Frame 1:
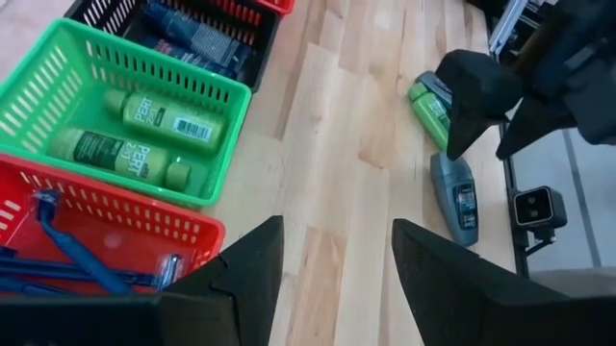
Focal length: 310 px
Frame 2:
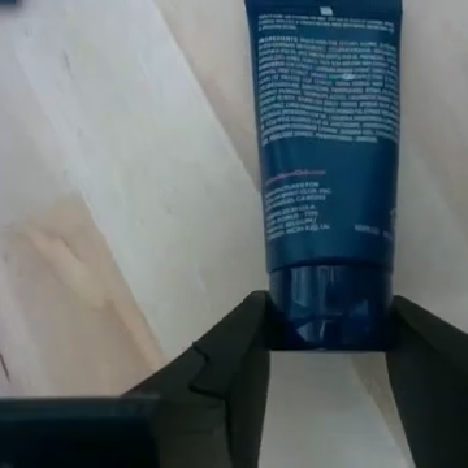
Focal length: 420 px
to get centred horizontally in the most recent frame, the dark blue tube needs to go left.
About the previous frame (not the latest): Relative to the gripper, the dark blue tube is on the left.
